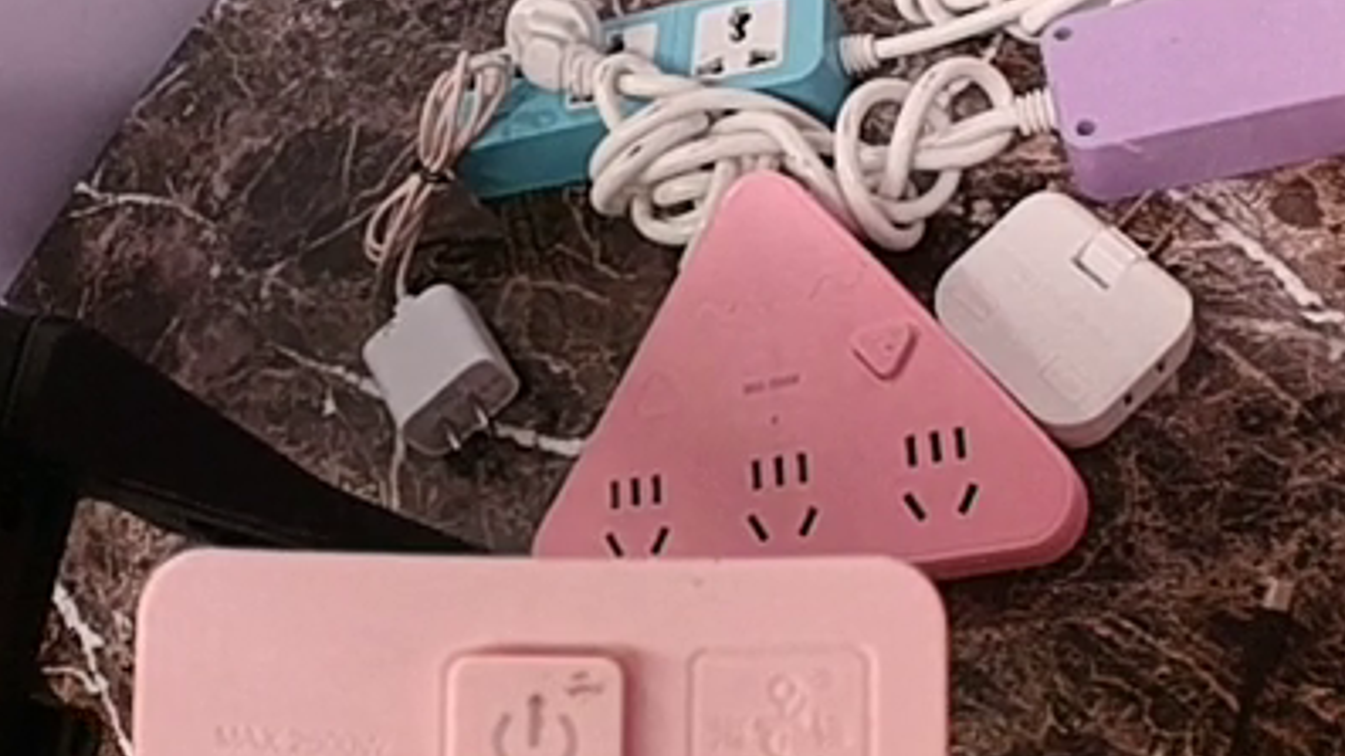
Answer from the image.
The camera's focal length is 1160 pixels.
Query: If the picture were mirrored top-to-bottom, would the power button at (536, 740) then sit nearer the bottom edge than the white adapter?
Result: No
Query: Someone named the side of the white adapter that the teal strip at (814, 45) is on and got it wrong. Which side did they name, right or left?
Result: Right
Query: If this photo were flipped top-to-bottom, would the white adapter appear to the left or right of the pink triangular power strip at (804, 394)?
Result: Right
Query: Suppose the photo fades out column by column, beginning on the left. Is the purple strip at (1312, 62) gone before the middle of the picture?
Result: No
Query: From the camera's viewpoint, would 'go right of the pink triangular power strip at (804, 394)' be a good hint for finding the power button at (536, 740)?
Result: No
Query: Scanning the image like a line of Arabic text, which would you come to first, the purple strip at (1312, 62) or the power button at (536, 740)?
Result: The purple strip
